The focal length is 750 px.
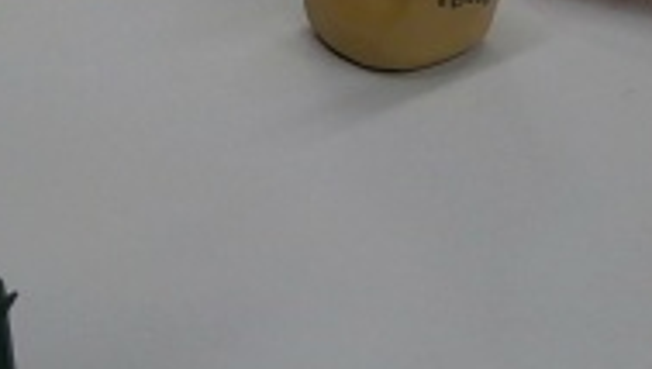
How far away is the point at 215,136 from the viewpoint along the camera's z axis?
272 mm

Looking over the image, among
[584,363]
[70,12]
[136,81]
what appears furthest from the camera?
[70,12]

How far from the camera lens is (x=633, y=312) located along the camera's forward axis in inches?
8.59

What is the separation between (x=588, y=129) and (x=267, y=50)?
136mm

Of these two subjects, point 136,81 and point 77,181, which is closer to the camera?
point 77,181

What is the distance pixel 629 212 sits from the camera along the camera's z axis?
25.9cm

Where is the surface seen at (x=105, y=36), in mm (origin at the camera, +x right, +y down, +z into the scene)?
(-96, -64, 328)

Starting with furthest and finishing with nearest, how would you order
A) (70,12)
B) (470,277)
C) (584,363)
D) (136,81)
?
1. (70,12)
2. (136,81)
3. (470,277)
4. (584,363)

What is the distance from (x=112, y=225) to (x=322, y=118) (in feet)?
0.316

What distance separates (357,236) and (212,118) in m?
0.081

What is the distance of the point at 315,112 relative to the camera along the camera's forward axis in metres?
0.293

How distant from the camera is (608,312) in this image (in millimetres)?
217

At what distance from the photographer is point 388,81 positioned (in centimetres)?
31.8

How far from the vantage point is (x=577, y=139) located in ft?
0.962

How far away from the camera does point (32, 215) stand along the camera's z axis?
8.97 inches

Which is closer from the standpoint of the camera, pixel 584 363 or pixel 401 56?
pixel 584 363

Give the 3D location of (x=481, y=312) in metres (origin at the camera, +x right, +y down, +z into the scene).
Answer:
(0.044, 0.037, 0.213)

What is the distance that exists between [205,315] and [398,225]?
0.236 feet

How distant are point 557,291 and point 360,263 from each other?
0.059 metres

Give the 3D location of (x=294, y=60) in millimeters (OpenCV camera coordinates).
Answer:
(-13, -52, 324)

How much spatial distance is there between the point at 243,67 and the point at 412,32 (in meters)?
0.070

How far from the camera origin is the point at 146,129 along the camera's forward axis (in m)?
0.272
